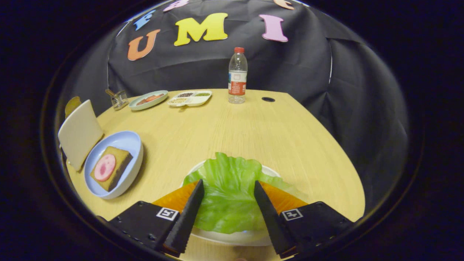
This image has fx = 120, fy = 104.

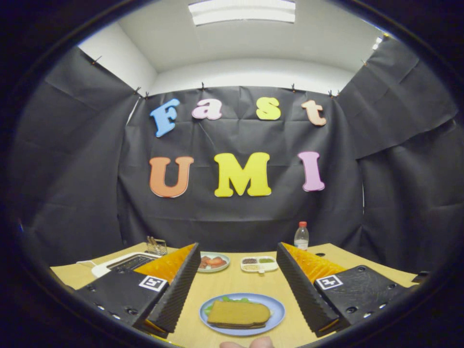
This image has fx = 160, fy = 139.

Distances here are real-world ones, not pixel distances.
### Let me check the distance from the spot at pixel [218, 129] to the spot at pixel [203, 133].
about 0.110 m

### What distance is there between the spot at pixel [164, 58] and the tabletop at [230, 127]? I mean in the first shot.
about 0.768 m

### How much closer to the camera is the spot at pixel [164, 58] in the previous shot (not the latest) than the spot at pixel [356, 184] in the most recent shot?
0.290 m

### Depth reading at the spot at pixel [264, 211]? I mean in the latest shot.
about 0.911 m

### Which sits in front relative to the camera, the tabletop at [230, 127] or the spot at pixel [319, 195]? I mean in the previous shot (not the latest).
the spot at pixel [319, 195]

